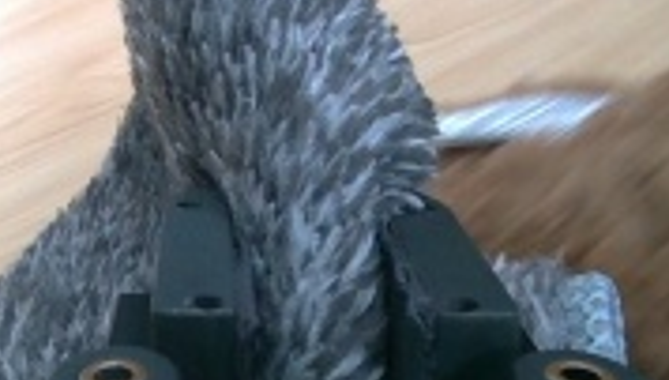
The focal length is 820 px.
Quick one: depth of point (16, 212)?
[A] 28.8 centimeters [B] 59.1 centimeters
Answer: [A]
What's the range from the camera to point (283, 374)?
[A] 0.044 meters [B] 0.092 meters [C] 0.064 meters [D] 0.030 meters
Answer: [B]
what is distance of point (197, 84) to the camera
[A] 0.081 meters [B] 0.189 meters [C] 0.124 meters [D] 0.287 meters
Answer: [C]
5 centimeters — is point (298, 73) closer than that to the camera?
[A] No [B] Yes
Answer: [A]
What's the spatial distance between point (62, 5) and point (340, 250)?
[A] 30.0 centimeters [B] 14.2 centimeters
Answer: [A]
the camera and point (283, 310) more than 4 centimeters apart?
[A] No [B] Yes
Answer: [B]
